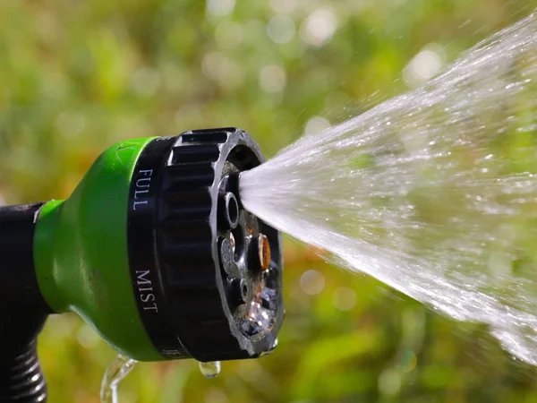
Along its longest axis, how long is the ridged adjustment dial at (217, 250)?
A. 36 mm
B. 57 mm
B.
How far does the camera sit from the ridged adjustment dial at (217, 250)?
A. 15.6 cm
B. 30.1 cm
B.
